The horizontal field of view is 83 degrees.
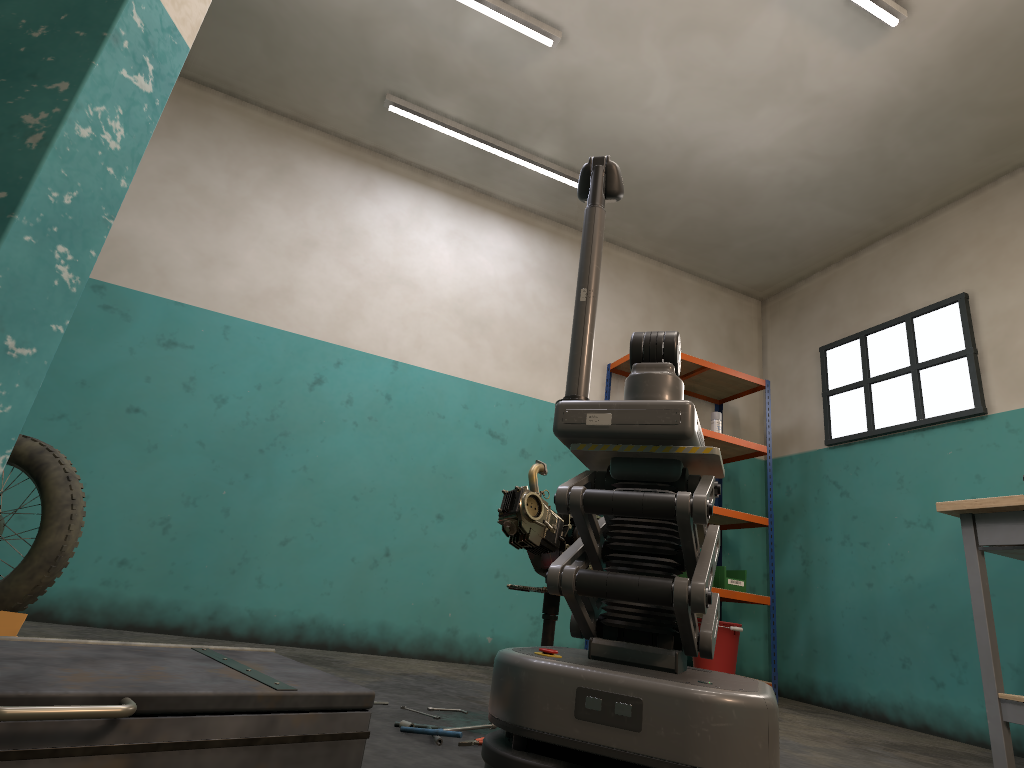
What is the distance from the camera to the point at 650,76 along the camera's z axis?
2731 mm

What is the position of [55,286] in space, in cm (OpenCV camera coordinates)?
(-86.5, -18.5, 109.8)

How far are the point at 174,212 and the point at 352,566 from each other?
1970 millimetres

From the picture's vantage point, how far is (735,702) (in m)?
0.812

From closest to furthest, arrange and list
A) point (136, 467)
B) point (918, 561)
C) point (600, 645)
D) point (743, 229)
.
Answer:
1. point (600, 645)
2. point (136, 467)
3. point (918, 561)
4. point (743, 229)

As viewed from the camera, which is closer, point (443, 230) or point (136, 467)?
point (136, 467)

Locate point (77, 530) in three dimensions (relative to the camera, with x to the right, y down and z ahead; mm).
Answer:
(-1331, 449, 1775)

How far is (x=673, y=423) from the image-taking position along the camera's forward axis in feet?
3.535

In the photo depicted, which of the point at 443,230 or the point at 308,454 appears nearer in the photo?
the point at 308,454

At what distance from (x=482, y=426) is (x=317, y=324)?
1036 mm

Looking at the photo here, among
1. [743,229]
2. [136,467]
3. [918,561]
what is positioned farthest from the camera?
[743,229]

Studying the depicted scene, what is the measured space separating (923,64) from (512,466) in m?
2.662

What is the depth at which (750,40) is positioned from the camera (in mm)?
2500

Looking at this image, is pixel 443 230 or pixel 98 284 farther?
pixel 443 230

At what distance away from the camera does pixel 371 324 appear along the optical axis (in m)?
3.152

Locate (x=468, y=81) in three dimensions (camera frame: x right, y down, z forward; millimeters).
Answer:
(-217, -1510, 2894)

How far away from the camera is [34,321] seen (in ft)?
3.487

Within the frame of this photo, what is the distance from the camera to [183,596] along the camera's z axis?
97.72 inches

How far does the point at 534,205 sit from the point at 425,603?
246.1 cm

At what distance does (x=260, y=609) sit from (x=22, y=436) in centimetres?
120.3

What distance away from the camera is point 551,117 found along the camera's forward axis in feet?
9.966

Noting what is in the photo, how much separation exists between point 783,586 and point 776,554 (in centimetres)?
20.0

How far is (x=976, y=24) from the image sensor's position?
2.313 meters
